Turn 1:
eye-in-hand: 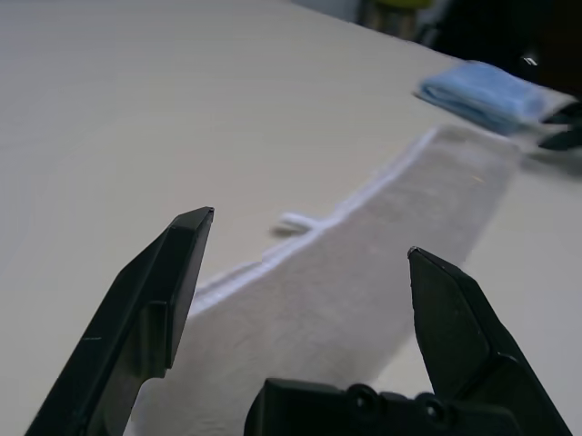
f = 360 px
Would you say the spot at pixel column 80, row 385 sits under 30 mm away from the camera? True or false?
False

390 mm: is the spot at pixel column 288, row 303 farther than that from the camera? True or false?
False

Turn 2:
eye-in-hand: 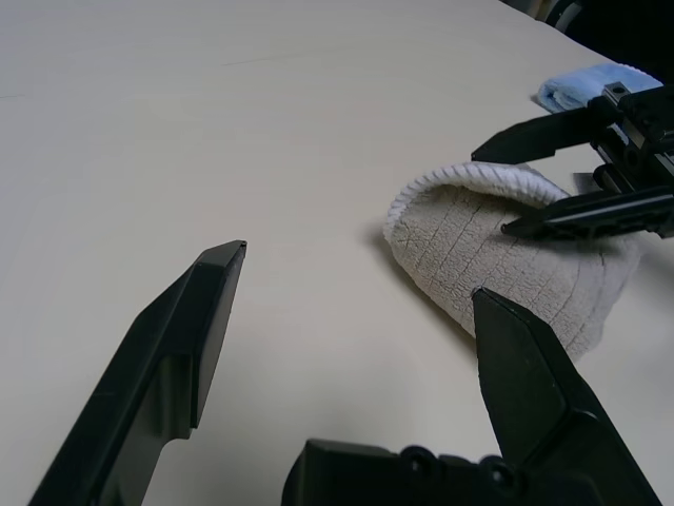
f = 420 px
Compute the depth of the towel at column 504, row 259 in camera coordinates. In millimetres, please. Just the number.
208

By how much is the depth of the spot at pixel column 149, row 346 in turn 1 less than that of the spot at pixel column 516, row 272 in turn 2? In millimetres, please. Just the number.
125

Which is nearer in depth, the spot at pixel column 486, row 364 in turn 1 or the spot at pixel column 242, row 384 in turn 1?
spot at pixel column 486, row 364 in turn 1

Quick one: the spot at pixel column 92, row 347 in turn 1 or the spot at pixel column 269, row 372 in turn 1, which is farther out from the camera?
spot at pixel column 269, row 372 in turn 1

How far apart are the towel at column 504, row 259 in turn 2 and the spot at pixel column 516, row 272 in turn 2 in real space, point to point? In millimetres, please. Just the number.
8

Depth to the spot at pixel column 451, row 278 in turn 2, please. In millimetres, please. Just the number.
227

